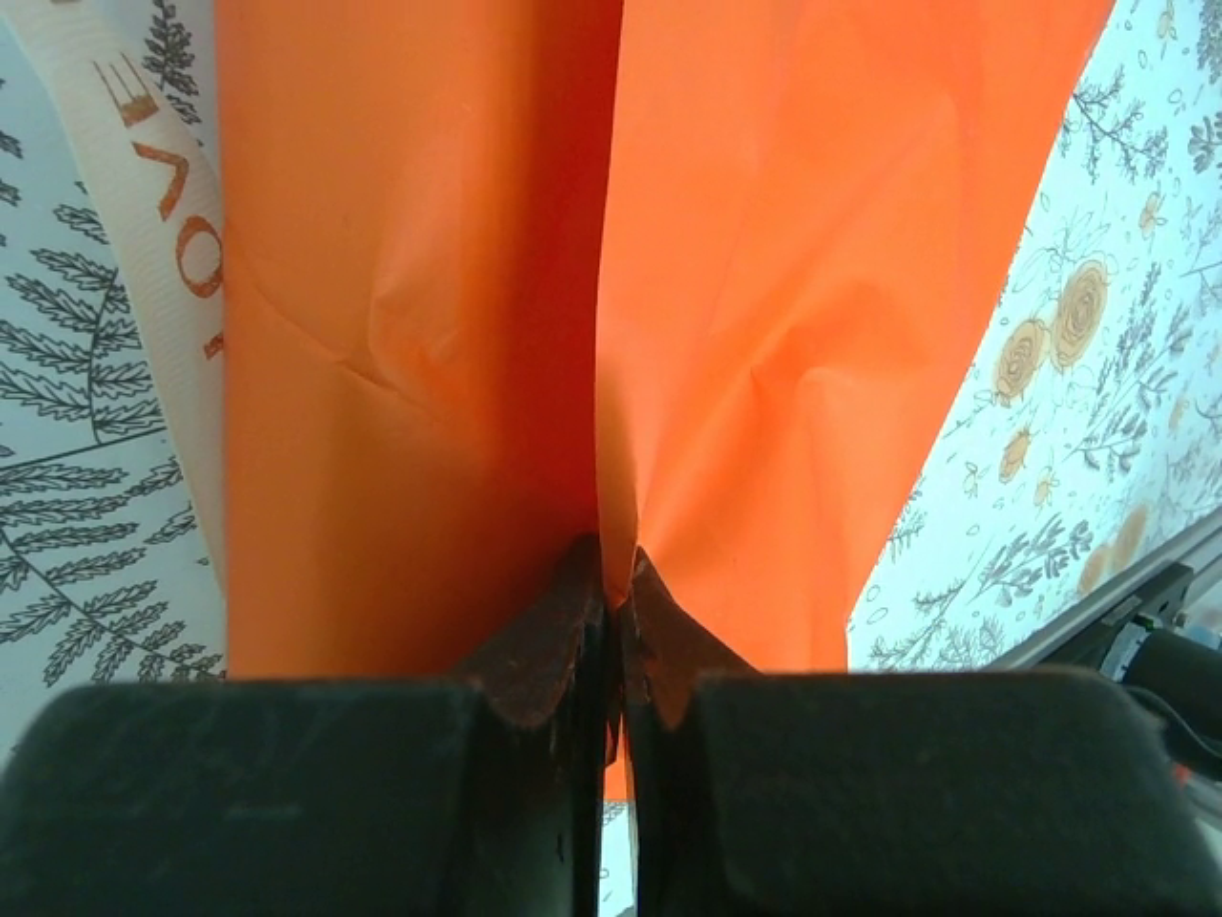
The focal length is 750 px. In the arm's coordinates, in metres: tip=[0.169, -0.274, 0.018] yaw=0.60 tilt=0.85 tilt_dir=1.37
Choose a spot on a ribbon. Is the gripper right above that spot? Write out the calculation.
Ribbon: pixel (155, 213)
Going straight down, the gripper lands at: (604, 551)
Offset right in the image ≈ -0.068 m
Offset up in the image ≈ 0.066 m
Image right, in the arm's axes = (cos(yaw), sin(yaw)) = (cos(0.60), sin(0.60)) = (0.825, 0.565)
Image up, in the arm's axes = (-sin(yaw), cos(yaw)) = (-0.565, 0.825)
Move = offset right * image right + offset up * image up = -0.068 * (0.825, 0.565) + 0.066 * (-0.565, 0.825) = (-0.093, 0.016) m
Target = tip + move = (0.169, -0.274) + (-0.093, 0.016) = (0.076, -0.258) m
Length of the move = sqrt((-0.093)^2 + 0.016^2) = 0.094 m
Lined up (within 0.02 m)? 0.094 >= 0.02, so no
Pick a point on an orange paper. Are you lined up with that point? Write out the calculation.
Orange paper: pixel (821, 287)
Going straight down, the gripper lands at: (604, 551)
Offset right in the image ≈ 0.058 m
Offset up in the image ≈ 0.049 m
Image right, in the arm's axes = (cos(yaw), sin(yaw)) = (cos(0.60), sin(0.60)) = (0.825, 0.565)
Image up, in the arm's axes = (-sin(yaw), cos(yaw)) = (-0.565, 0.825)
Move = offset right * image right + offset up * image up = 0.058 * (0.825, 0.565) + 0.049 * (-0.565, 0.825) = (0.020, 0.073) m
Target = tip + move = (0.169, -0.274) + (0.020, 0.073) = (0.189, -0.201) m
Length of the move = sqrt(0.020^2 + 0.073^2) = 0.076 m
Lined up (within 0.02 m)? 0.076 >= 0.02, so no
